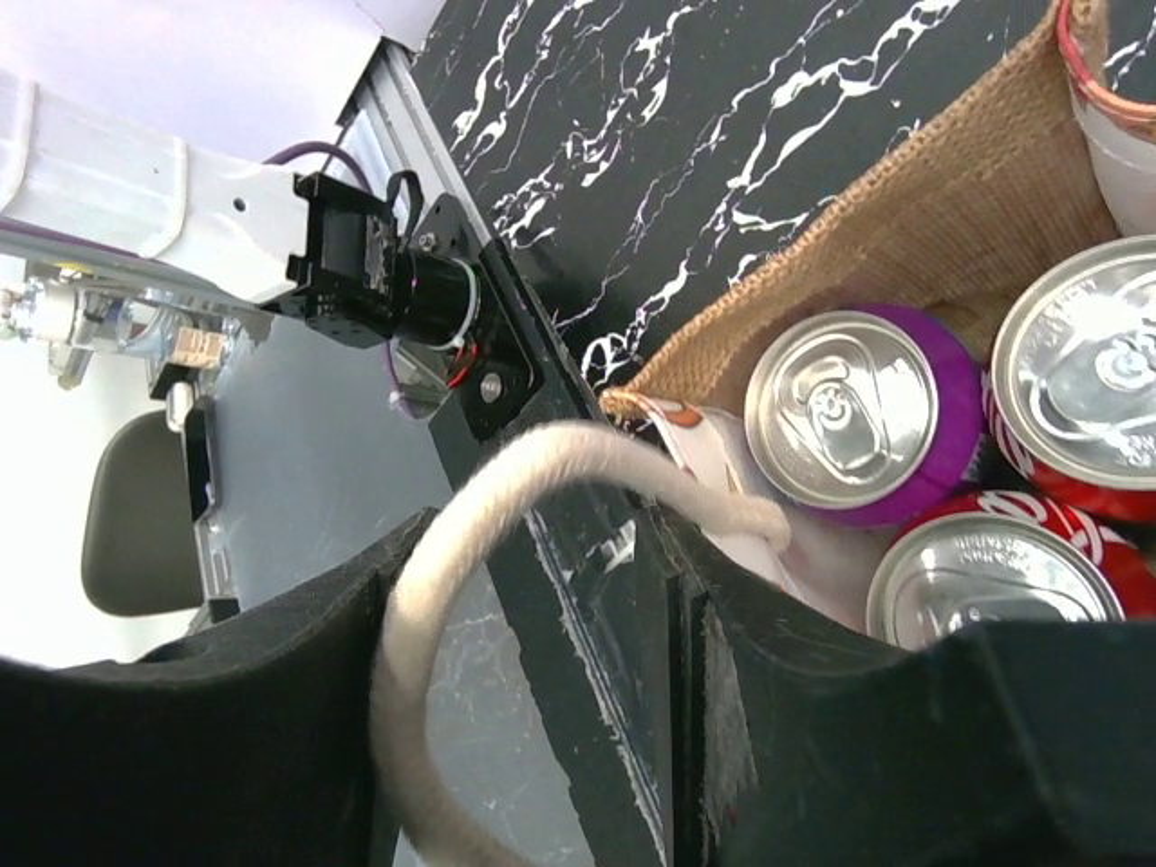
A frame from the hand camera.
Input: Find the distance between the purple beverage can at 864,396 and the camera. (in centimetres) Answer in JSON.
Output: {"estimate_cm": 18.6}
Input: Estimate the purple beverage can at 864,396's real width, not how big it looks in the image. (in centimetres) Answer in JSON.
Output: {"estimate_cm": 5.9}
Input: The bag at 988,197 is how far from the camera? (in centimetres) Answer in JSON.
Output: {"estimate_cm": 16.4}
